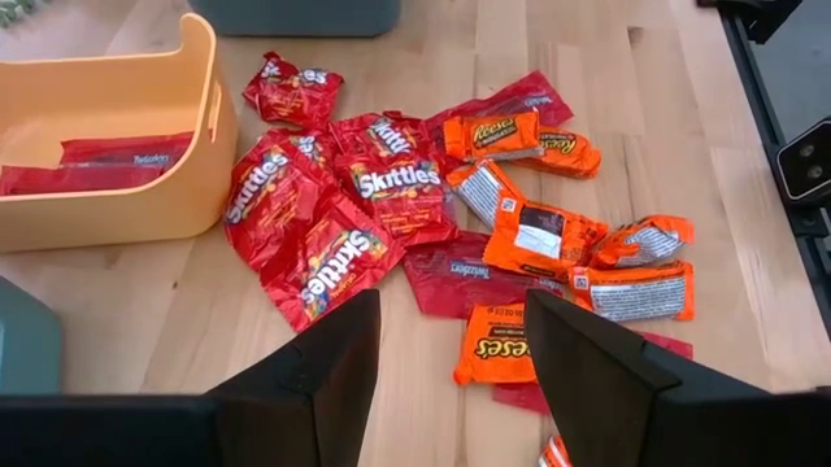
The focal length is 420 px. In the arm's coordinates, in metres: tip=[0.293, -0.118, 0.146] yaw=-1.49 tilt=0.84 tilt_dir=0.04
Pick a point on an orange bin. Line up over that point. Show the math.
Orange bin: at (136, 95)
Spot straight below the gripper: (427, 395)
Error right in the image ≈ -0.222 m
Error up in the image ≈ 0.213 m
Image right, in the arm's axes = (cos(yaw), sin(yaw)) = (cos(-1.49), sin(-1.49)) = (0.081, -0.997)
Image up, in the arm's axes = (-sin(yaw), cos(yaw)) = (0.997, 0.081)
Move = error right × image right + error up × image up = -0.222 × (0.081, -0.997) + 0.213 × (0.997, 0.081) = (0.194, 0.239) m
Goal = tip + move = (0.293, -0.118) + (0.194, 0.239) = (0.487, 0.121) m
Length of the move = √(0.194² + 0.239²) = 0.308 m
Lined up already (within 0.02 m)? 0.308 ≥ 0.02, so no
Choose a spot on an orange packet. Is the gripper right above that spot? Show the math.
Orange packet: at (495, 358)
Spot straight below the gripper: (427, 395)
Error right in the image ≈ 0.038 m
Error up in the image ≈ 0.018 m
Image right, in the arm's axes = (cos(yaw), sin(yaw)) = (cos(-1.49), sin(-1.49)) = (0.081, -0.997)
Image up, in the arm's axes = (-sin(yaw), cos(yaw)) = (0.997, 0.081)
Move = error right × image right + error up × image up = 0.038 × (0.081, -0.997) + 0.018 × (0.997, 0.081) = (0.021, -0.036) m
Goal = tip + move = (0.293, -0.118) + (0.021, -0.036) = (0.314, -0.154) m
Length of the move = √(0.021² + (-0.036)²) = 0.042 m
Lined up (within 0.02 m)? 0.042 ≥ 0.02, so no
